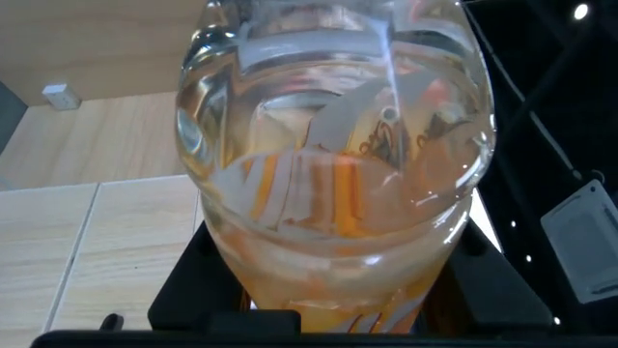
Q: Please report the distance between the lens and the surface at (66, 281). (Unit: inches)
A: 12.8in
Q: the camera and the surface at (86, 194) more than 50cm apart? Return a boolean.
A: false
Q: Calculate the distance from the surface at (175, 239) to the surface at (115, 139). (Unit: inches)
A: 40.3in
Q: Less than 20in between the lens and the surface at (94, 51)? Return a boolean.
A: false
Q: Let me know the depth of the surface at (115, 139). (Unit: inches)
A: 45.9in
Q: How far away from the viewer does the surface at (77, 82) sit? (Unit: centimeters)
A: 116.9cm
